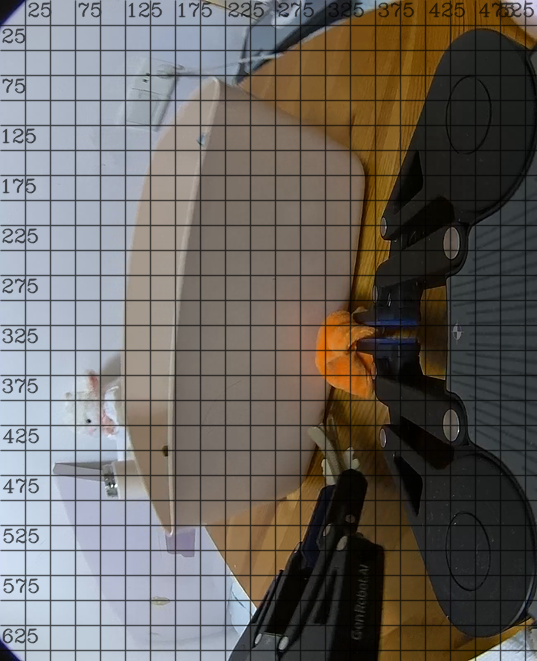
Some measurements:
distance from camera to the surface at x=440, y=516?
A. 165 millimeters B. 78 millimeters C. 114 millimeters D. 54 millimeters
D
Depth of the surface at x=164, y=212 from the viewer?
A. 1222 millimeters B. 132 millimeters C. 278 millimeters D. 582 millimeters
C
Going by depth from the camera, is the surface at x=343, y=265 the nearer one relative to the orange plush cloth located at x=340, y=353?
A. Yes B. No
B
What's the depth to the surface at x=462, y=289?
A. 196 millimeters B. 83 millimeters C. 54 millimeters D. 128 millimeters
C
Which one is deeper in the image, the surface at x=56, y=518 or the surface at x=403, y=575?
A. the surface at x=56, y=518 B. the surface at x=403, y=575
A
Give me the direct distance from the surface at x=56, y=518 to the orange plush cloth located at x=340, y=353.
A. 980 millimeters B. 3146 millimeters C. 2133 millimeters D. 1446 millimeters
A
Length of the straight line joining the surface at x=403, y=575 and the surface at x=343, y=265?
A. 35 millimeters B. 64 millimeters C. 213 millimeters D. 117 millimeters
C
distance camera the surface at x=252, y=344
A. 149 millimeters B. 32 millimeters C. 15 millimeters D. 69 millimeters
A
